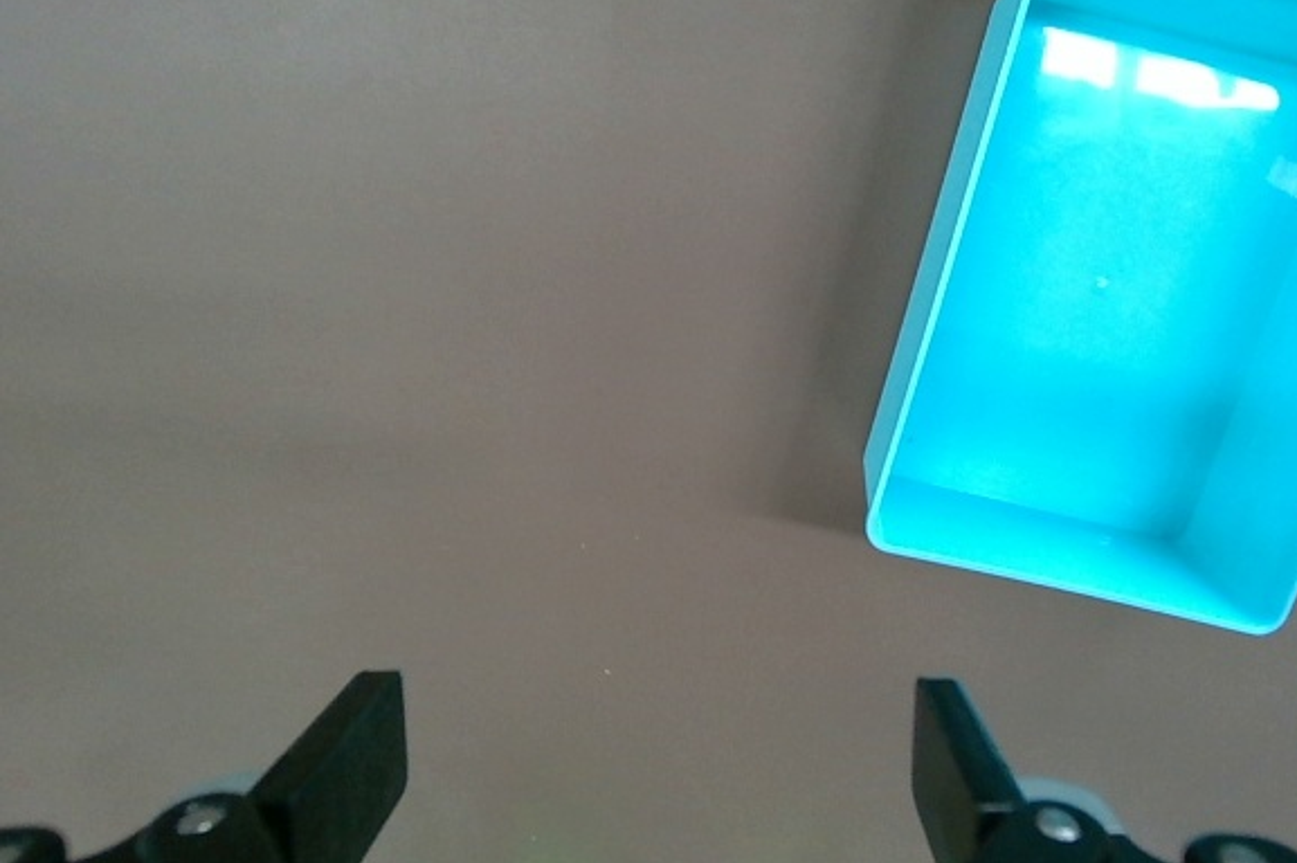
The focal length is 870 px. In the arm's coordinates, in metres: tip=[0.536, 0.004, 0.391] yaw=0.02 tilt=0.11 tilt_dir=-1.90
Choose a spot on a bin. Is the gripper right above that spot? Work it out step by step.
Bin: pixel (1057, 562)
Spot straight below the gripper: (725, 337)
Offset right in the image: about 0.191 m
Offset up in the image: about -0.120 m
Image right, in the arm's axes = (cos(yaw), sin(yaw)) = (cos(0.02), sin(0.02)) = (1.000, 0.020)
Image up, in the arm's axes = (-sin(yaw), cos(yaw)) = (-0.020, 1.000)
Move = offset right * image right + offset up * image up = 0.191 * (1.000, 0.020) + (-0.120) * (-0.020, 1.000) = (0.193, -0.116) m
Goal = tip + move = (0.536, 0.004) + (0.193, -0.116) = (0.729, -0.112) m
Length of the move = sqrt(0.193^2 + (-0.116)^2) = 0.225 m
Lined up (within 0.02 m)? 0.225 >= 0.02, so no
